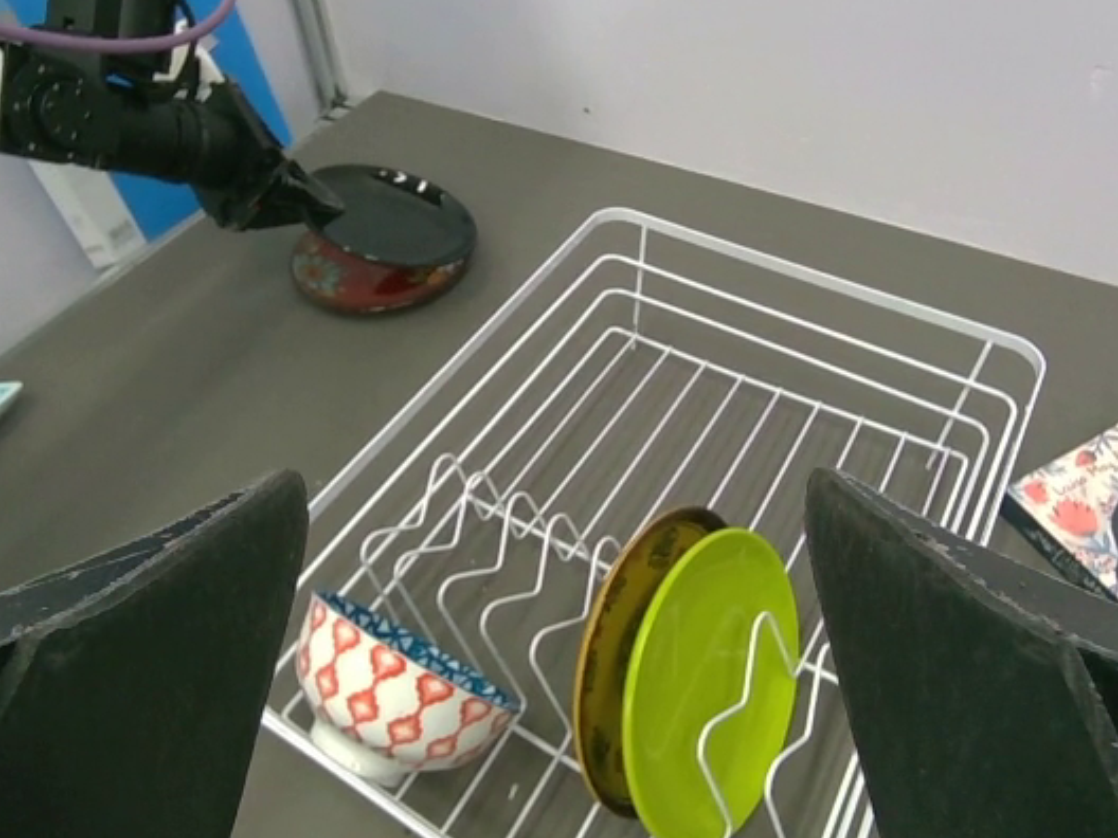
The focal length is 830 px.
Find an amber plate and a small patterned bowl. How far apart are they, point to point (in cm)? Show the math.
Amber plate: at (617, 629), depth ≈ 36.4 cm
Small patterned bowl: at (397, 686), depth ≈ 35.3 cm
Gap across the image ≈ 9.7 cm
Depth gap = 36.4 − 35.3 = 1.1 cm
Distance = √(gap across the image² + depth gap²) = √(9.7² + 1.1²) = 9.8 cm
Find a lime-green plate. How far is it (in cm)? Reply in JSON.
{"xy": [704, 684], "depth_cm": 39.0}
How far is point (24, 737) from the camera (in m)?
0.071
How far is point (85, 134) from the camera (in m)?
0.469
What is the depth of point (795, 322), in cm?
64.6
